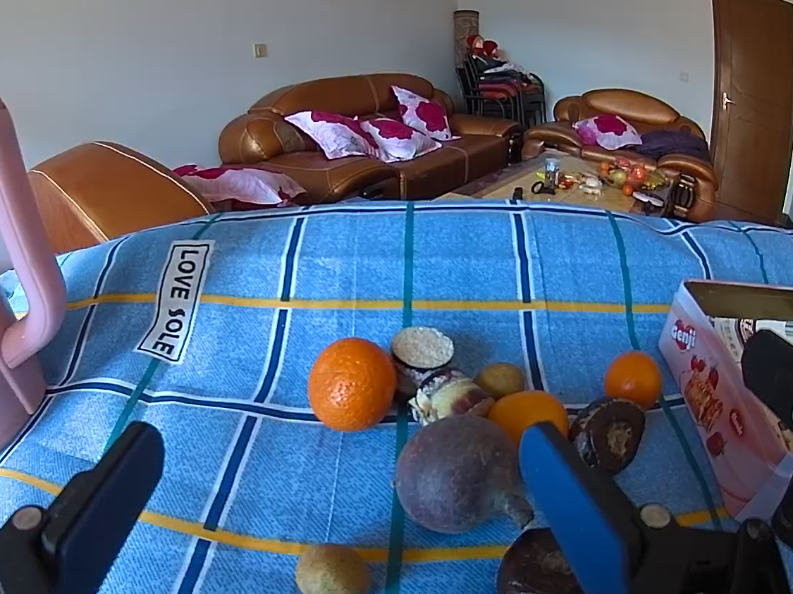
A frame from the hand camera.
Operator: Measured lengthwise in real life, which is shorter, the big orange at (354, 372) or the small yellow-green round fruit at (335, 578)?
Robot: small yellow-green round fruit
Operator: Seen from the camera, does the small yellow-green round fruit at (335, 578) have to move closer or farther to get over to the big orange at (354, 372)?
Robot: farther
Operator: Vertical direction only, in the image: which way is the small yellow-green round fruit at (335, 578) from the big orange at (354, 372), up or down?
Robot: down
